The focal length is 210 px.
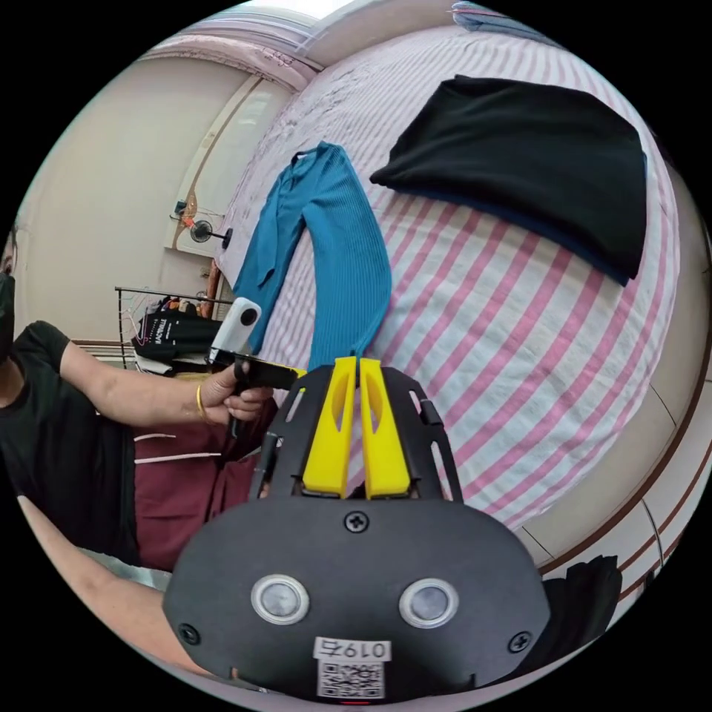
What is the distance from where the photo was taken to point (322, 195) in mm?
504

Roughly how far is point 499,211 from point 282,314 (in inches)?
24.25

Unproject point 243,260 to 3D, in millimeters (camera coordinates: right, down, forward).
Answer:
(-727, -629, 1097)

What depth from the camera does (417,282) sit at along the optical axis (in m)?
0.306

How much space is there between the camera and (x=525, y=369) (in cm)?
19.8

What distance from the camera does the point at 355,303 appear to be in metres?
0.387

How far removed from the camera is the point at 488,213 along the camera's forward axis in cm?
21.9

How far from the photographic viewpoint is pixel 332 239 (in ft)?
1.480

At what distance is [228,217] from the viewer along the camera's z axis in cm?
163.1

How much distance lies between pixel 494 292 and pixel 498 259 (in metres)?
0.047

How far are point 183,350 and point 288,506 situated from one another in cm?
211.9

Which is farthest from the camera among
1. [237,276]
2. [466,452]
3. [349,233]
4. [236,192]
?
[236,192]

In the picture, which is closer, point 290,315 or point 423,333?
point 423,333

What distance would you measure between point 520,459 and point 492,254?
0.881 ft

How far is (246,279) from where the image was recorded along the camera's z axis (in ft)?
3.132

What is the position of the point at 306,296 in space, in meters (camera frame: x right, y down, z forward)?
(-0.144, -0.176, 0.537)

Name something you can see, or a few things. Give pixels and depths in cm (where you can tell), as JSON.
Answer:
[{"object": "black garment", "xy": [534, 163]}, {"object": "pink-striped bed", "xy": [519, 356], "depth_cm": 20.3}]

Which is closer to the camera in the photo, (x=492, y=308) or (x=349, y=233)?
(x=492, y=308)
